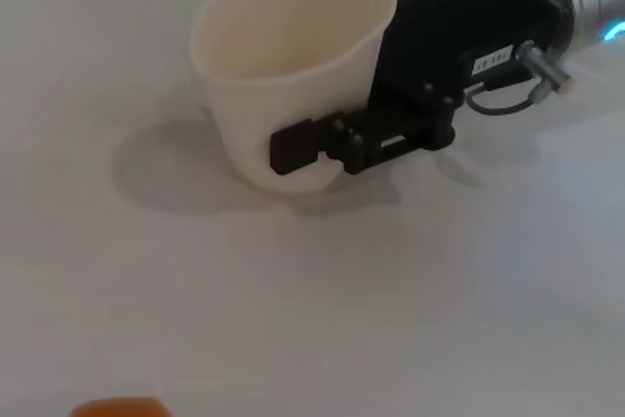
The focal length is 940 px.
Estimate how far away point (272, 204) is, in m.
0.393
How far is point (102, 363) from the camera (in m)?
0.302
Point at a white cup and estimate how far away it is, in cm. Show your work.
Pixel: (289, 37)
Endpoints: (192, 39), (368, 92)
Size in pixels = sqrt((368 - 192)**2 + (92 - 39)**2) = 184 px
Actual size ~ 7.2 cm
Distance = focal length * actual size / size in pixels = 940 * 7.2 / 184 = 36.8 cm
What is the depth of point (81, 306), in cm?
32.0
